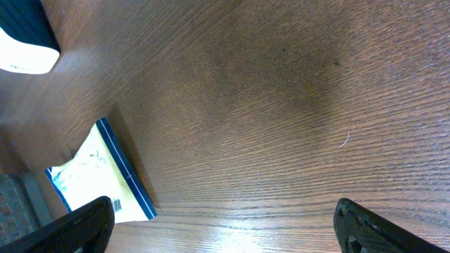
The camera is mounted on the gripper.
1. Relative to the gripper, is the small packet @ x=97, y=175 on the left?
Yes
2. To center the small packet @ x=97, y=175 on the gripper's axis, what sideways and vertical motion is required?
Left: 17.4 cm, down: 12.0 cm
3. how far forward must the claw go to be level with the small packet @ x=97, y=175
18.2 cm
